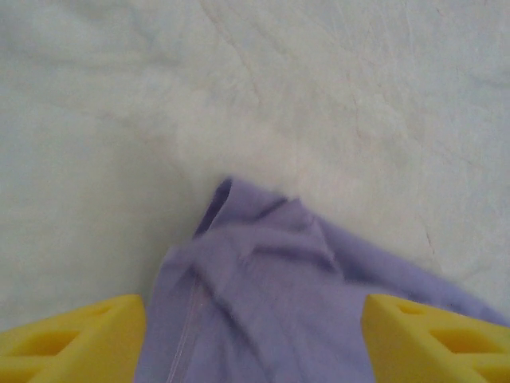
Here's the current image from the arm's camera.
How far away is the t-shirt at pixel <271, 304> from the hand's fingertips? Measure in cm. Answer: Roughly 7.7 centimeters.
